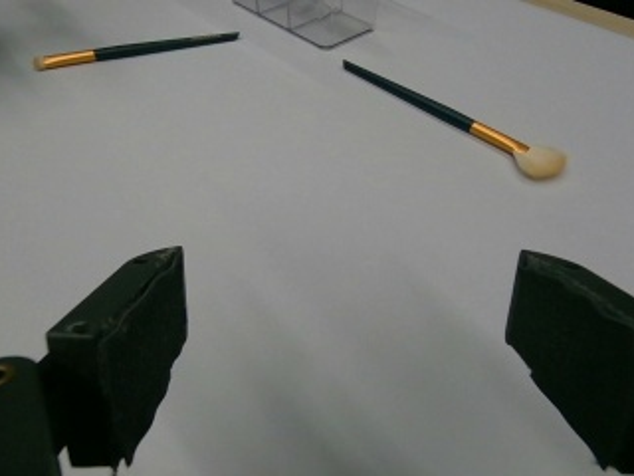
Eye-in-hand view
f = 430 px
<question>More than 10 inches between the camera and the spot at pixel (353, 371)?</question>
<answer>No</answer>
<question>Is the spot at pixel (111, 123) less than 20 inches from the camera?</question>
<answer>Yes</answer>
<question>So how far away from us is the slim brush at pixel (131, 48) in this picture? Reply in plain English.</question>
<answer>12.7 inches, roughly.</answer>
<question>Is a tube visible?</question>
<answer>No</answer>
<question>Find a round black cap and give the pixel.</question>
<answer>I'd need a view that shows the round black cap, and this one doesn't.</answer>
